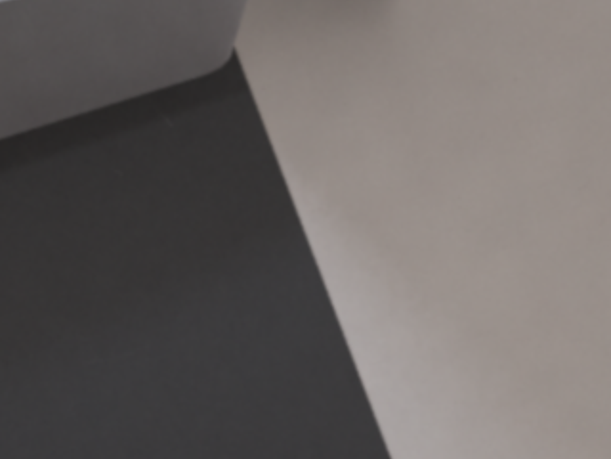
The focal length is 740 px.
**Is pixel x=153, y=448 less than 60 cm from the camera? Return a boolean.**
true

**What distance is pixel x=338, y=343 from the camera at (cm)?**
33

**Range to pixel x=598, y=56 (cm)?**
176

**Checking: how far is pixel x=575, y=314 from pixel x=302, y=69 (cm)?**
64

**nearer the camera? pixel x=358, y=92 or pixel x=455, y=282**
pixel x=455, y=282

